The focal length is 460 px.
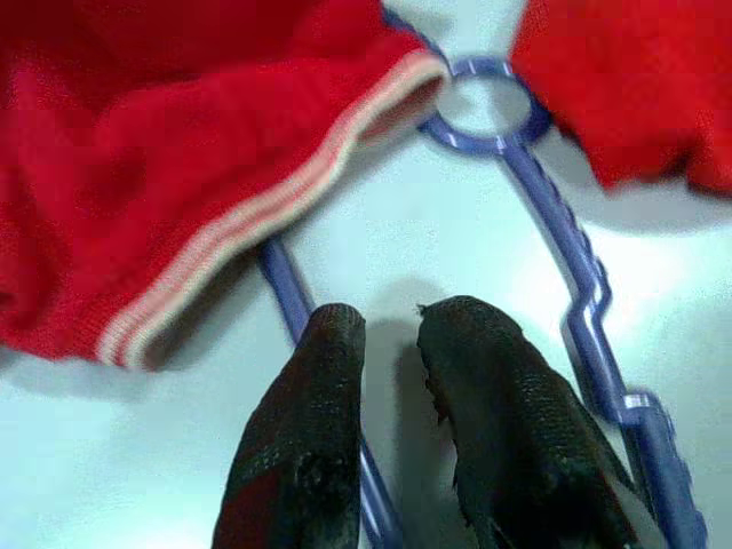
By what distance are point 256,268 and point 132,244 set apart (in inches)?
1.32

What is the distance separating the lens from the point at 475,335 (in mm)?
81

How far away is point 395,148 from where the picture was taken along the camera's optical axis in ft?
0.49

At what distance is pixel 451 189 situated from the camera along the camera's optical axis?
14.0 cm

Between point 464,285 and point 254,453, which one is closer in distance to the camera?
point 254,453

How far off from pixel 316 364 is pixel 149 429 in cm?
6.7

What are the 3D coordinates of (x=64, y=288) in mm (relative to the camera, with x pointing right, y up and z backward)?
(-75, -5, -114)

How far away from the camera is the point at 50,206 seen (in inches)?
4.57

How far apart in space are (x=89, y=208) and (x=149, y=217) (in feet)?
0.05

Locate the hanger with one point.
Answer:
(571, 275)

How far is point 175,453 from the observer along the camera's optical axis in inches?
4.40

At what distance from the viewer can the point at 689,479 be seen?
9.5 cm

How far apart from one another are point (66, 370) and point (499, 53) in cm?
17.6

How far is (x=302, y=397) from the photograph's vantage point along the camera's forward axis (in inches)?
2.67

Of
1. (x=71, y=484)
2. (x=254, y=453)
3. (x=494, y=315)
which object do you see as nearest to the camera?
(x=254, y=453)

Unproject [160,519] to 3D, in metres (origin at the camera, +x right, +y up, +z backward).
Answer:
(-0.048, -0.059, -0.105)

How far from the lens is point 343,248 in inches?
5.21

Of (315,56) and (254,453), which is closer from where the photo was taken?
(254,453)
